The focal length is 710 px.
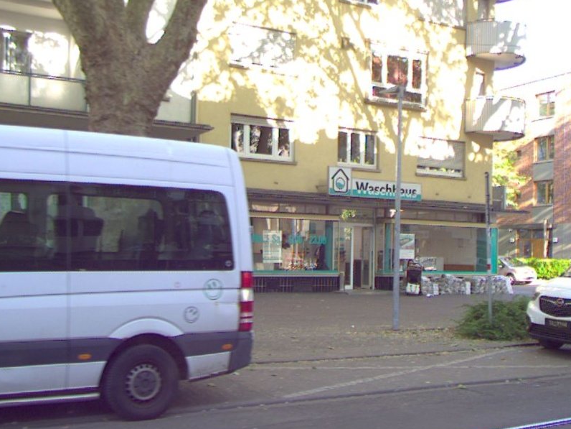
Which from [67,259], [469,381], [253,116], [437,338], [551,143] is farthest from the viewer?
[551,143]

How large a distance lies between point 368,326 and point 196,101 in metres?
10.8

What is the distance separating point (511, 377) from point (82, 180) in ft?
18.8

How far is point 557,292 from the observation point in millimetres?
11027

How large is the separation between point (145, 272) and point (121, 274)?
0.73 feet

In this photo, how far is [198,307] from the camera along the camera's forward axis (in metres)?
6.76

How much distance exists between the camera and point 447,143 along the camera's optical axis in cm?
2700

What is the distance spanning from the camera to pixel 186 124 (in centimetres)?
1979

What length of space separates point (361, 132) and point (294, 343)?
15.1 metres

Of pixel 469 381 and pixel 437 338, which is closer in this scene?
pixel 469 381

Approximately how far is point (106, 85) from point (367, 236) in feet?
55.6

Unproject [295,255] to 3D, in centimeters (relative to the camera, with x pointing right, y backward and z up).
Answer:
(32, -2335, -130)

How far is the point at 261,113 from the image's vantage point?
22809 millimetres

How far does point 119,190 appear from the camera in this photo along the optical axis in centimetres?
668

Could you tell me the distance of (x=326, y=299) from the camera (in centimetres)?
1864

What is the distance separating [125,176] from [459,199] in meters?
22.0

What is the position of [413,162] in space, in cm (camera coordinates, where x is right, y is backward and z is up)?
(551, -3095, 214)

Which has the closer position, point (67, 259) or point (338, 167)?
point (67, 259)

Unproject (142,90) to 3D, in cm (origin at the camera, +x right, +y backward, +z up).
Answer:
(-198, -973, 163)

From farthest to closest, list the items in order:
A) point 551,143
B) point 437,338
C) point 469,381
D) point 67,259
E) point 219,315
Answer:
point 551,143
point 437,338
point 469,381
point 219,315
point 67,259

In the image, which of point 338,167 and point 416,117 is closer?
point 338,167

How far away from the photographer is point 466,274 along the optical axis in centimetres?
2608

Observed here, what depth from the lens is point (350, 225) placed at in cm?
2497
